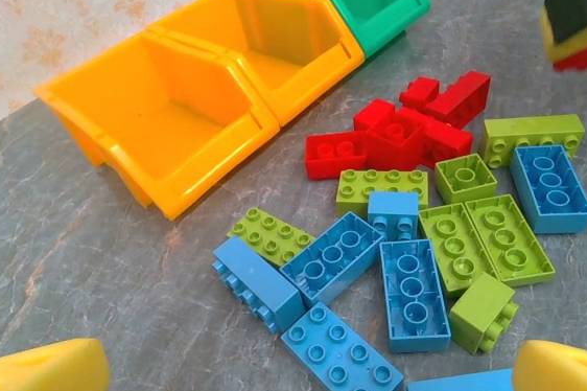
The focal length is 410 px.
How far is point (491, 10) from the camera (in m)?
0.474
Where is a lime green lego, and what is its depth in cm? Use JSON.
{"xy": [505, 135], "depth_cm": 29.3}
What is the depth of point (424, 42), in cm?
45.2
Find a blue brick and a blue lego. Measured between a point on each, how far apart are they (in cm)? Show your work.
Blue brick: at (343, 362), depth: about 21.8 cm
Blue lego: at (419, 328), depth: about 22.5 cm
Offset across the image: about 4.5 cm
Depth offset = 22.5 - 21.8 = 0.7 cm
Total distance = sqrt(offset across the image^2 + depth offset^2) = sqrt(4.5^2 + 0.7^2) = 4.6 cm
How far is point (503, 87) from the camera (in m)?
0.378
